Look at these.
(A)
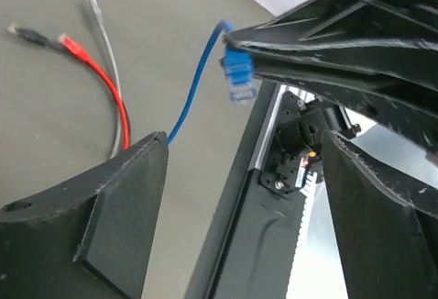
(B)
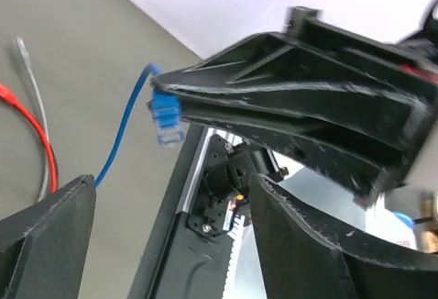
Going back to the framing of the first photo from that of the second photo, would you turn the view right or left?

left

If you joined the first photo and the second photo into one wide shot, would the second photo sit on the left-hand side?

no

